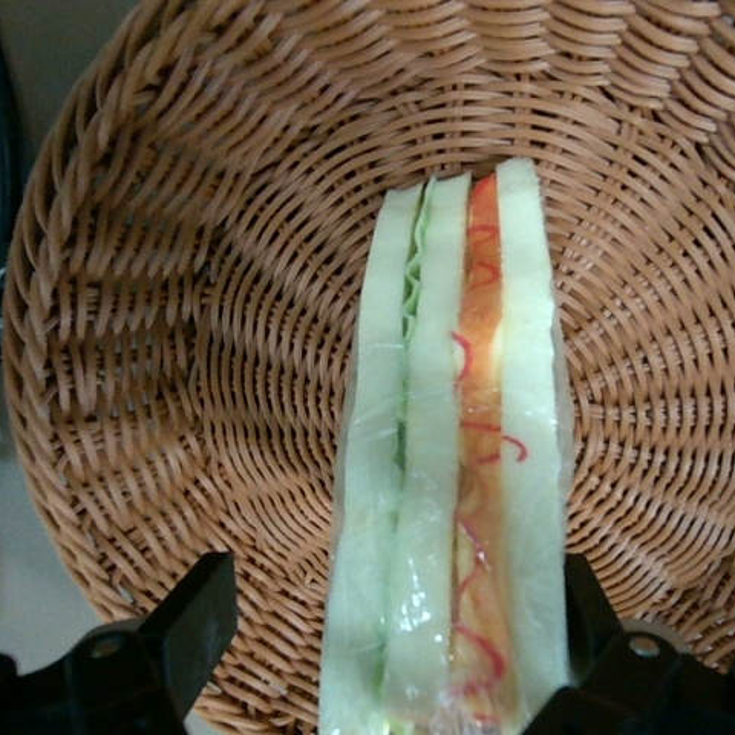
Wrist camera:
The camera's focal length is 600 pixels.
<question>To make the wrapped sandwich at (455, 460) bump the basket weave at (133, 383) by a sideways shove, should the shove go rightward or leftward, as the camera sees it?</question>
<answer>Leftward</answer>
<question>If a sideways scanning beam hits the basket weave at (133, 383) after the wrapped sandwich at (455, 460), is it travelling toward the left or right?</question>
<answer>Left</answer>
